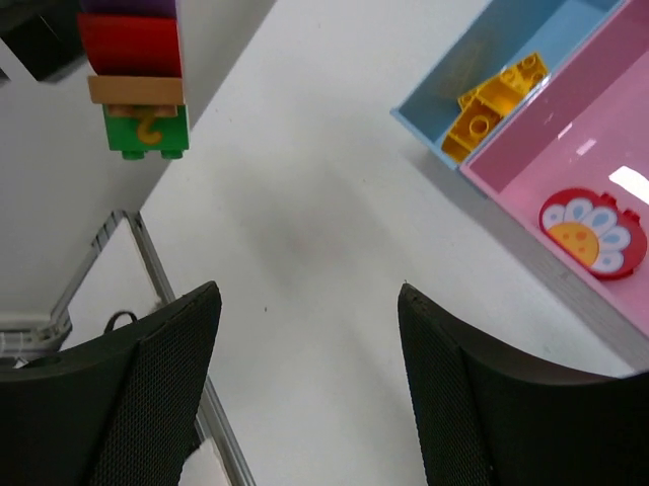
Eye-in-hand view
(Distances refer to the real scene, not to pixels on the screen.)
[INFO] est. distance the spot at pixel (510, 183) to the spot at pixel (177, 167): 0.48 meters
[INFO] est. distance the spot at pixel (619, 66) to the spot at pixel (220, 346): 0.45 meters
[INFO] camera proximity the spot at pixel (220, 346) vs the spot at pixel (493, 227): the spot at pixel (493, 227)
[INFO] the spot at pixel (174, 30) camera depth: 0.14 meters
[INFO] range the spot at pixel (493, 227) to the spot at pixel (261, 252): 0.26 meters
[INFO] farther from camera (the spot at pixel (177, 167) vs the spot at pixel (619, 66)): the spot at pixel (177, 167)
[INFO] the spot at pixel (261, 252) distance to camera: 0.46 meters
